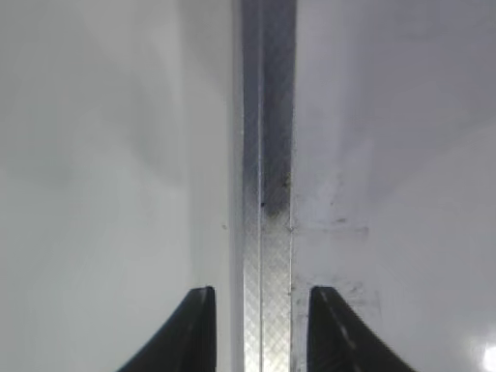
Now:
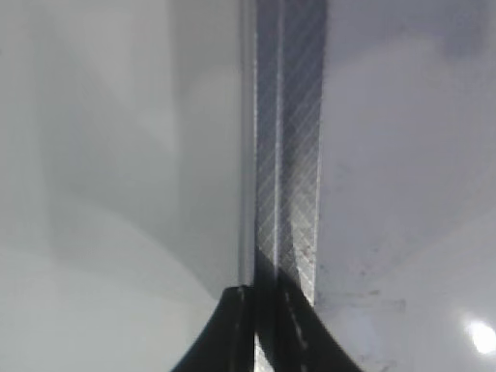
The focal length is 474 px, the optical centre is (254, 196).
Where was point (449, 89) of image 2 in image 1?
[401, 57]
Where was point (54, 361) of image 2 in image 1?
[79, 283]
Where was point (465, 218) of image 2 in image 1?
[420, 167]
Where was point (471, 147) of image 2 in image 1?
[422, 106]
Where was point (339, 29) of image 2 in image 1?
[310, 6]
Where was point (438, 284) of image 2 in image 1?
[400, 225]
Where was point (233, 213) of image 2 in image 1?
[227, 158]
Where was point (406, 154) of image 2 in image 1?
[368, 110]
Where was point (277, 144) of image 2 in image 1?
[263, 100]
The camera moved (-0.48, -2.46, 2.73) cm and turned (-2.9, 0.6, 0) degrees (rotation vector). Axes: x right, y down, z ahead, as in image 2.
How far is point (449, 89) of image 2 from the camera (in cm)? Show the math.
In image 1: (401, 57)
Lens distortion: small
Corrected for the turn = (401, 57) rotated by (2.9, -0.6, 0) degrees = (398, 31)
Parallax in y = 31 - 89 = -58 px
Pixels from centre = 31 - 196 = -165 px
Depth = (focal length * move down - pixels from centre * move ahead) / parallax = (474 * (-2.46) - (-165) * 2.73) / (-58) = (-1166.04 - (-450.45)) / (-58) = -715.59 / (-58) = 12.3 cm
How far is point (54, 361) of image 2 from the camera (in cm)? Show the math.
In image 1: (79, 283)
Lens distortion: small
Corrected for the turn = (79, 283) rotated by (2.9, -0.6, 0) degrees = (75, 259)
Parallax in y = 259 - 361 = -102 px
Pixels from centre = 259 - 196 = 63 px
Depth = (focal length * move down - pixels from centre * move ahead) / parallax = (474 * (-2.46) - 63 * 2.73) / (-102) = (-1166.04 - 171.99) / (-102) = -1338.03 / (-102) = 13.1 cm
